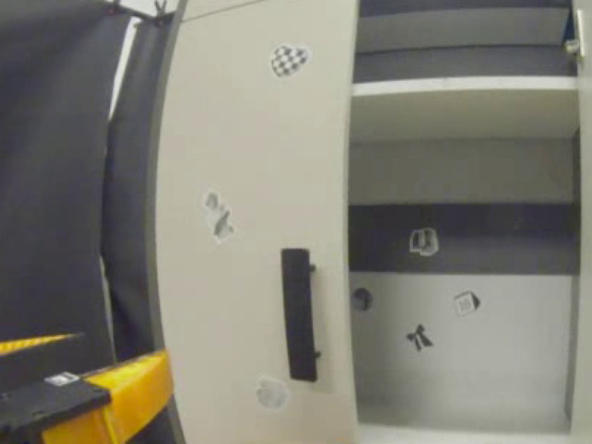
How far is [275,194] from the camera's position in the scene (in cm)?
50.5

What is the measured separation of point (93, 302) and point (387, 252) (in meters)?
0.756

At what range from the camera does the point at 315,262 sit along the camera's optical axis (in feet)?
1.583

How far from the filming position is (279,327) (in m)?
0.499

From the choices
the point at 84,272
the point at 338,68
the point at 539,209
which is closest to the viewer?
the point at 338,68

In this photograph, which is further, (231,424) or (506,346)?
(506,346)

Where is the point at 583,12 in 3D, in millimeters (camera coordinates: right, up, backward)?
(240, 234, -340)

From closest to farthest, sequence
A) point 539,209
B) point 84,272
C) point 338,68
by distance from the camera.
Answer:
point 338,68, point 539,209, point 84,272

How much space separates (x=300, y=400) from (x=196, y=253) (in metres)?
0.221

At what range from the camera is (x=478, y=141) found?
0.732 meters

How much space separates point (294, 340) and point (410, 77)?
0.545 meters

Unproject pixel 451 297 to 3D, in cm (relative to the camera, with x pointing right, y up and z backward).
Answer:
(26.6, -14.8, -77.0)

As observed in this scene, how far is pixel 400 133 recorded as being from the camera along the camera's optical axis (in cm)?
68.8

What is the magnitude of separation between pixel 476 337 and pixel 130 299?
33.86 inches

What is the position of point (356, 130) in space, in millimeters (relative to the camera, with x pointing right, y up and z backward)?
(82, 153, -684)

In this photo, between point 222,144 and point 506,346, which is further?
point 506,346

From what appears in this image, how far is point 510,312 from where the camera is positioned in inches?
28.28

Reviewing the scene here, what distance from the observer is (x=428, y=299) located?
2.588 ft

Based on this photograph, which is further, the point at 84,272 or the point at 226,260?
the point at 84,272

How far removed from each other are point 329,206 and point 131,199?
33.24 inches

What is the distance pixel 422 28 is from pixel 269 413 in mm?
627

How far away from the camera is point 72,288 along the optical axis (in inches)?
42.07

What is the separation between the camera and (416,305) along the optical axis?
2.619 feet
